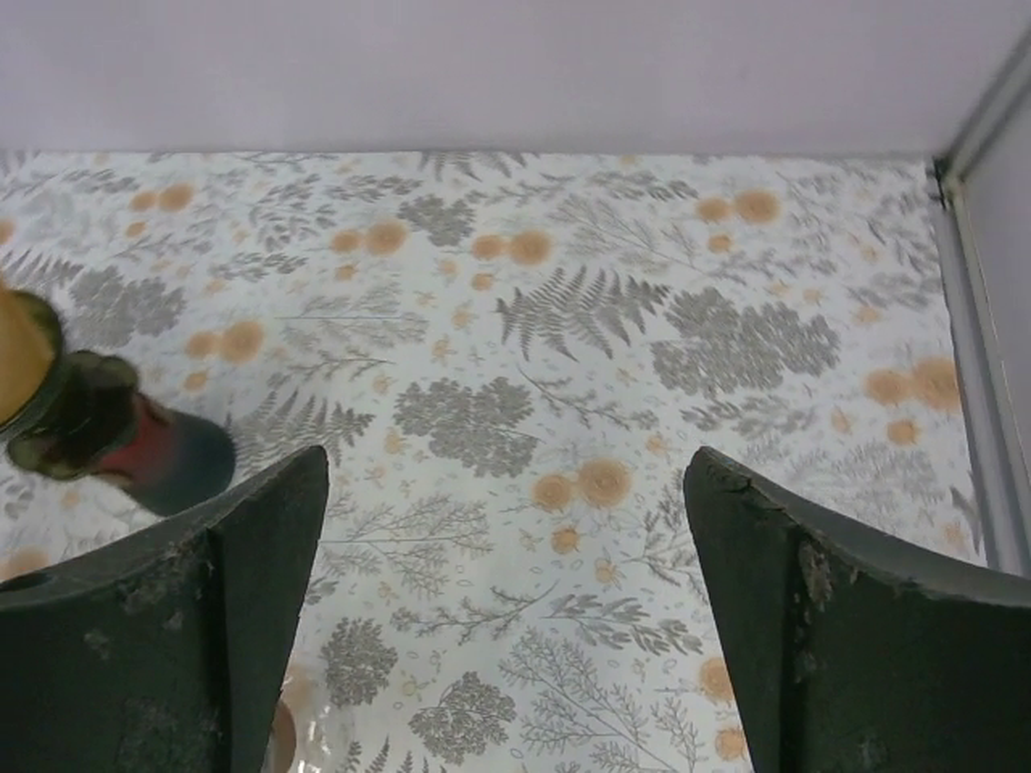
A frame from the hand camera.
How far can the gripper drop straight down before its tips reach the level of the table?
To bring its tips level with the table, the hand must descend 13.8 inches.
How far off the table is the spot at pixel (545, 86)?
Relative to the table, the height of the spot at pixel (545, 86) is 2.8 inches.
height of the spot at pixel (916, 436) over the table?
The spot at pixel (916, 436) is 0.0 inches above the table.
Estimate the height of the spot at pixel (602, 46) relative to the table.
Measured up from the table, the spot at pixel (602, 46) is at 4.3 inches.
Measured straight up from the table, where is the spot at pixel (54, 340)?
Measured up from the table, the spot at pixel (54, 340) is at 8.2 inches.
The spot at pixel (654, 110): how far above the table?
Relative to the table, the height of the spot at pixel (654, 110) is 1.6 inches.
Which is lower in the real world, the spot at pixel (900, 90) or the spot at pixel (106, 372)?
The one that's lower is the spot at pixel (900, 90).
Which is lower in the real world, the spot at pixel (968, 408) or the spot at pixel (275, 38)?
Of the spot at pixel (968, 408) and the spot at pixel (275, 38), the spot at pixel (968, 408) is lower.
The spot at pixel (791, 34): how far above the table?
Measured up from the table, the spot at pixel (791, 34) is at 4.6 inches.
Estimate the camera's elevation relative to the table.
The lens's height over the table is 19.4 inches.
